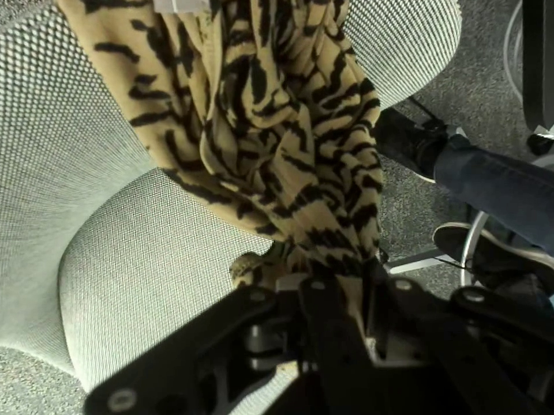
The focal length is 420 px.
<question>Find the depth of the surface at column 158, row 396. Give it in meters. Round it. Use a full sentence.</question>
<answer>The surface at column 158, row 396 has a depth from the camera of 0.08 m.</answer>
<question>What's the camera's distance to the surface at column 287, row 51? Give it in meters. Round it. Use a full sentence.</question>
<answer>The depth of the surface at column 287, row 51 is 0.15 m.</answer>
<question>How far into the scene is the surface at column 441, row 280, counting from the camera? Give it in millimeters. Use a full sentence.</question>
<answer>The surface at column 441, row 280 has a depth from the camera of 1306 mm.</answer>
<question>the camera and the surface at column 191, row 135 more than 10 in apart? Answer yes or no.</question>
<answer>no</answer>
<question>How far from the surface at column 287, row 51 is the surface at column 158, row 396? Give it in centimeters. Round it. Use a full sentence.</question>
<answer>The real-world distance between the surface at column 158, row 396 and the surface at column 287, row 51 is approximately 12 cm.</answer>
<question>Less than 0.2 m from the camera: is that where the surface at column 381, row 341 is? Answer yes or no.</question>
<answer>yes</answer>
